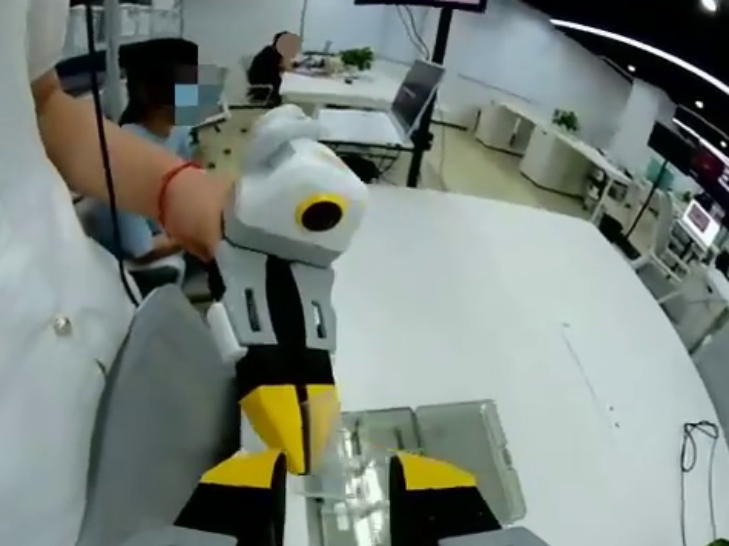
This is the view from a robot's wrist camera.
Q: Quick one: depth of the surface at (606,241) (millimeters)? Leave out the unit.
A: 976
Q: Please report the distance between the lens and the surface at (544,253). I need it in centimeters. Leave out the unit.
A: 76.3
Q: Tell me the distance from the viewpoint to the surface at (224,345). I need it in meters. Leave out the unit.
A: 0.152
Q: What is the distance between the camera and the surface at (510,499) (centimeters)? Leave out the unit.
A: 28.3
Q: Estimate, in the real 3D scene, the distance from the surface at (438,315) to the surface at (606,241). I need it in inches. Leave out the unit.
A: 37.0
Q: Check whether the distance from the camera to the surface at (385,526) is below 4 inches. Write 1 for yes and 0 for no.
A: 0
